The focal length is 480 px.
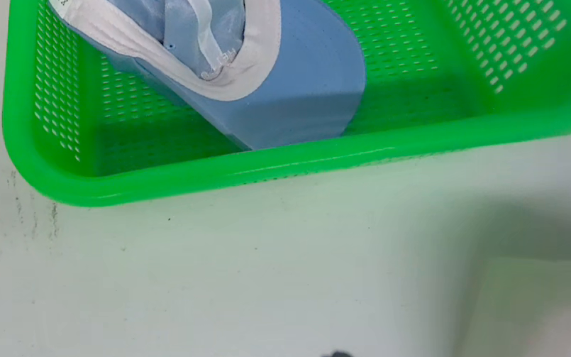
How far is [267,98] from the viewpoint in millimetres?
394

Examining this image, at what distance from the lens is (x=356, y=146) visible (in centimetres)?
28.7

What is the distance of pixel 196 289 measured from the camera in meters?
0.341

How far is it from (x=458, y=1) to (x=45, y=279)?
1.243ft

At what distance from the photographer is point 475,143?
0.301 meters

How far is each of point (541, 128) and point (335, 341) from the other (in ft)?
0.540

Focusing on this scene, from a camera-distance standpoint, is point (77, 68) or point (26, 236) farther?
point (77, 68)

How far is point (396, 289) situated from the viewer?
0.360 meters

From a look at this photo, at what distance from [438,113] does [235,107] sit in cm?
15.4

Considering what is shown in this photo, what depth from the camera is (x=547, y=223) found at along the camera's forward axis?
1.286ft

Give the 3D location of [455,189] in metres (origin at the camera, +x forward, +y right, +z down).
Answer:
(0.393, 0.111, 0.003)

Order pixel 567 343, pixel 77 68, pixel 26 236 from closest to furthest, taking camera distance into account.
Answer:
pixel 567 343 < pixel 26 236 < pixel 77 68

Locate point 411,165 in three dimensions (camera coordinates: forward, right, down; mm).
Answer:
(397, 85, -12)

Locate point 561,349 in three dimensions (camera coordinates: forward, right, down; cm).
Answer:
(28.2, 11.8, 7.0)

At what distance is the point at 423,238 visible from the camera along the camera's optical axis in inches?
14.81

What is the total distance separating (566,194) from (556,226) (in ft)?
0.083

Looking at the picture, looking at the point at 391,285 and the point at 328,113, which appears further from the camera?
the point at 328,113

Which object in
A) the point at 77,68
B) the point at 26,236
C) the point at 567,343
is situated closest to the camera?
the point at 567,343

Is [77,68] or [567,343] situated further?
[77,68]

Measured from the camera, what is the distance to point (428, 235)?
37.8 centimetres

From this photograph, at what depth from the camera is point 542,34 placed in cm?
36.7

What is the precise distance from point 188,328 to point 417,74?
0.260 metres

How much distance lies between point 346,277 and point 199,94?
0.508ft
